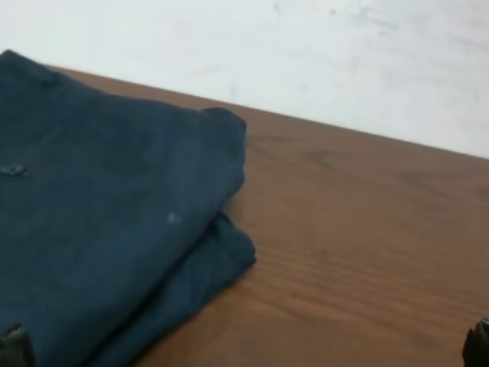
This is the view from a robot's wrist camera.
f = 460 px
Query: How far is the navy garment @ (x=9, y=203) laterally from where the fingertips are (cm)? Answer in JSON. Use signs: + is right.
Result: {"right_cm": -13.9}
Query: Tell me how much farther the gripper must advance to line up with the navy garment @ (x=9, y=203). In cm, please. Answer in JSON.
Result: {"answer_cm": 15.8}
